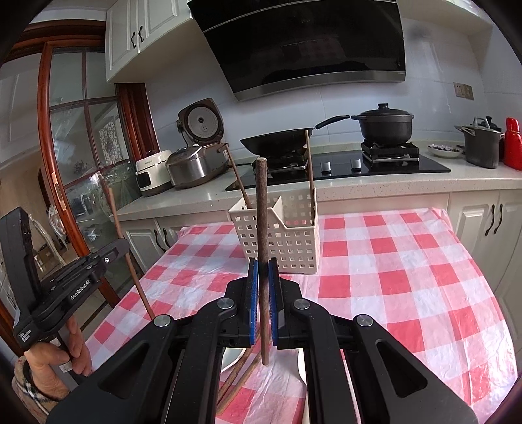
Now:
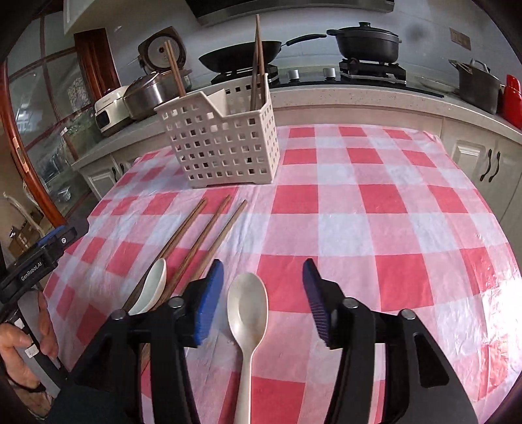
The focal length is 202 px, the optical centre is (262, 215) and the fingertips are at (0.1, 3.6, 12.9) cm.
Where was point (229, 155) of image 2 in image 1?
[287, 253]
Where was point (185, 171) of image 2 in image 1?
[247, 259]
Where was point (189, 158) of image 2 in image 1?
[253, 252]
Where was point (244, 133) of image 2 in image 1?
[301, 240]
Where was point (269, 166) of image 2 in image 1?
[316, 262]
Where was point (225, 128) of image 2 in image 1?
[287, 235]
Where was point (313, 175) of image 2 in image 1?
[346, 267]
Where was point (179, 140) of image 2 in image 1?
[247, 238]
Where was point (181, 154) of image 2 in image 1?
[247, 248]
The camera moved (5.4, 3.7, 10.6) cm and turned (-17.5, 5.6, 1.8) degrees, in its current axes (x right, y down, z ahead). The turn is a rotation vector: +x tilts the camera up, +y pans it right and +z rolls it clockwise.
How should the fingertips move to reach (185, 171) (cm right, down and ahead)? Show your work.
Match in image 1: (247, 259)
Lens distortion: too large to triangulate
Depth by eye ≈ 29.6 cm
Right of the camera ≈ -12.1 cm
Down from the camera ≈ -6.9 cm
From the fingertips = (right, down, depth) - fingertips = (-12.1, -6.9, 29.6) - (0.1, 3.6, 12.9) = (-12.2, -10.5, 16.7) cm
Between the fingers? no
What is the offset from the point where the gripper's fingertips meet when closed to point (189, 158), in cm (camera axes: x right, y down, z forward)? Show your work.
Match in image 1: (253, 252)
Lens distortion: too large to triangulate
Depth by eye ≈ 27.5 cm
Right of the camera ≈ -10.8 cm
Down from the camera ≈ -8.4 cm
From the fingertips = (right, down, depth) - fingertips = (-10.8, -8.4, 27.5) - (0.1, 3.6, 12.9) = (-10.9, -12.0, 14.6) cm
Between the fingers? no
